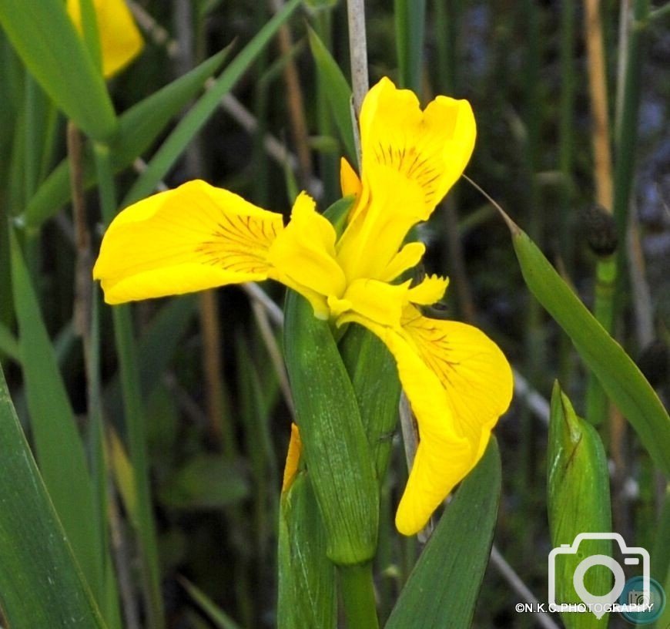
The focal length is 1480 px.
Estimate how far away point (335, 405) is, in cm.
30.5
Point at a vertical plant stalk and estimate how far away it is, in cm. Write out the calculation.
Position in the image: (81, 240)
Edges: (72, 122), (88, 361)
Size in pixels = √((88 - 72)² + (361 - 122)²) = 240 px
True size ≈ 7.2 cm
Distance = focal length × true size / size in pixels = 1480 × 7.2 / 240 = 44.4 cm
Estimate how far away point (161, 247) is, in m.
0.301
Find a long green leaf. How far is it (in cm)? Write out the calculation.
Position in the image: (57, 428)
Edges: (14, 237), (97, 598)
Size in pixels = √((97 - 14)² + (598 - 237)²) = 370 px
True size ≈ 9.9 cm
Distance = focal length × true size / size in pixels = 1480 × 9.9 / 370 = 39.6 cm
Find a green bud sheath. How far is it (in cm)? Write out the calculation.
Position in the image: (330, 435)
Edges: (296, 294), (360, 563)
Size in pixels = √((360 - 296)² + (563 - 294)²) = 277 px
True size ≈ 5.7 cm
Distance = focal length × true size / size in pixels = 1480 × 5.7 / 277 = 30.5 cm
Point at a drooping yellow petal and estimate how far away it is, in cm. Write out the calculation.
Position in the image: (443, 404)
Edges: (422, 527), (447, 321)
Size in pixels = √((447 - 422)² + (527 - 321)²) = 208 px
True size ≈ 4.1 cm
Distance = focal length × true size / size in pixels = 1480 × 4.1 / 208 = 29.2 cm
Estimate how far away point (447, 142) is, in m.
0.316
